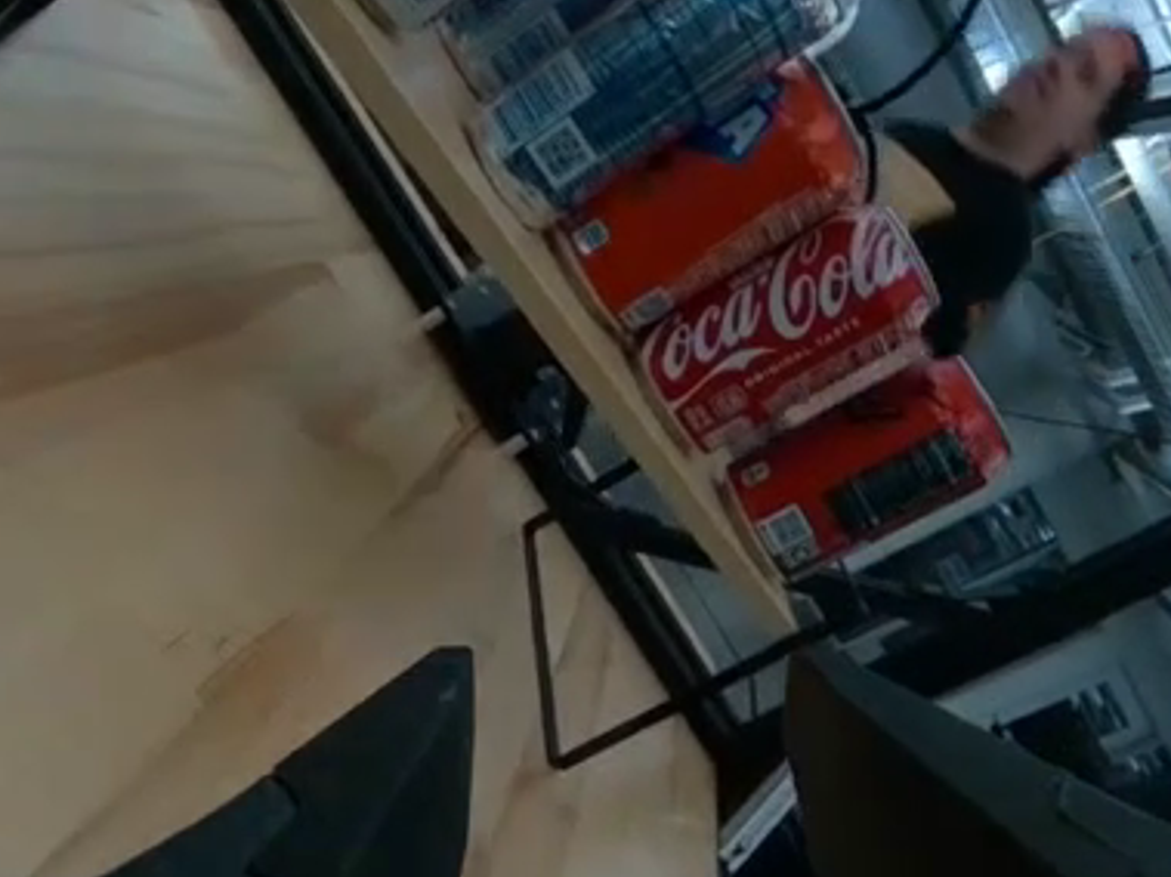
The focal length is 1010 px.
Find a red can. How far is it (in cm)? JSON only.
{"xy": [801, 331], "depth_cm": 41.1}
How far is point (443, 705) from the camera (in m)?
0.09
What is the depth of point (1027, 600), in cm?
71.3
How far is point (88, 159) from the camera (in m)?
0.42
